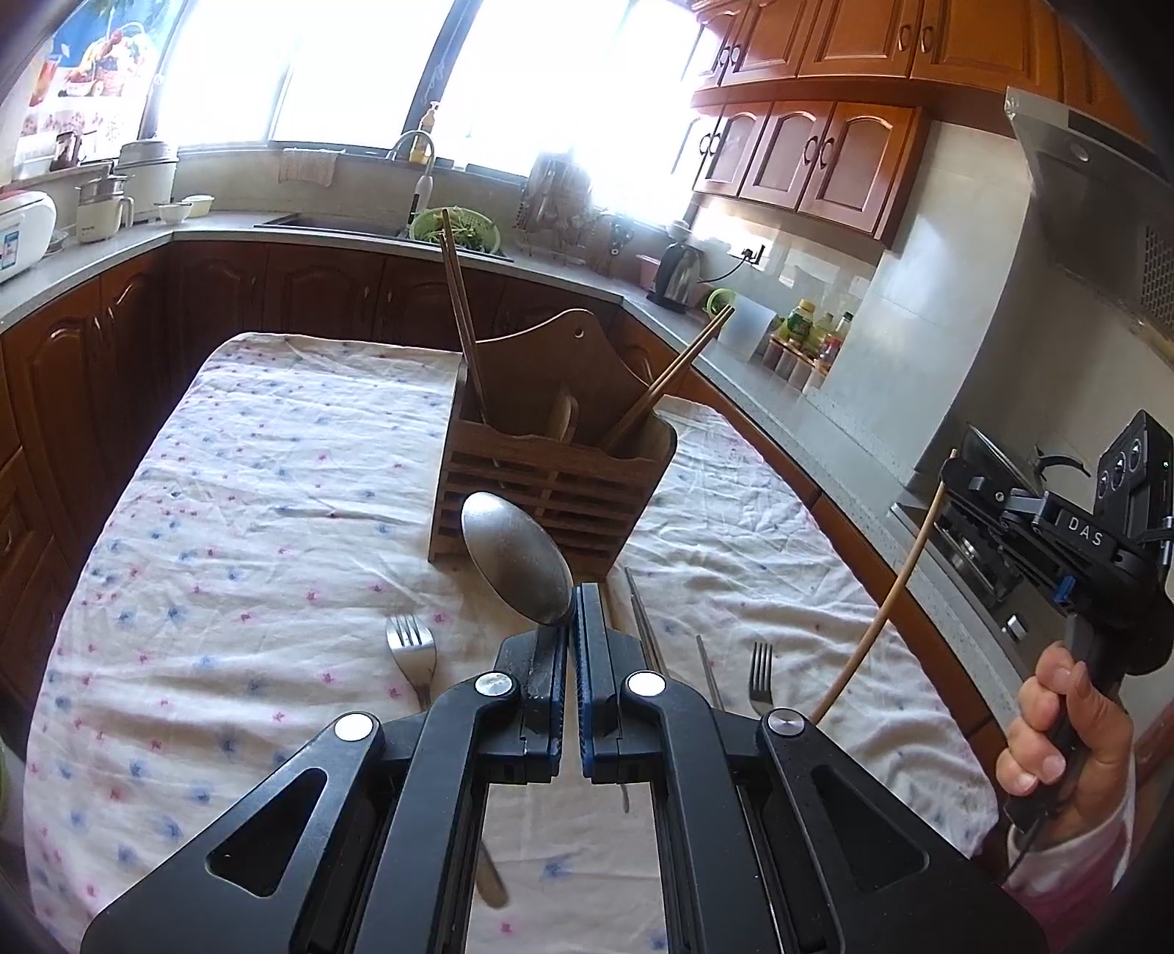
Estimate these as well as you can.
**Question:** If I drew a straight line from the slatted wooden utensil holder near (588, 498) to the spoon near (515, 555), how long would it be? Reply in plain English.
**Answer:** It comes to 20.7 cm.

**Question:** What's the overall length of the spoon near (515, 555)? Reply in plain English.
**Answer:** I'd put the spoon near (515, 555) at 3.7 cm.

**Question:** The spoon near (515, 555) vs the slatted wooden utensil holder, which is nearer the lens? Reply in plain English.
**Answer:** The spoon is closest.

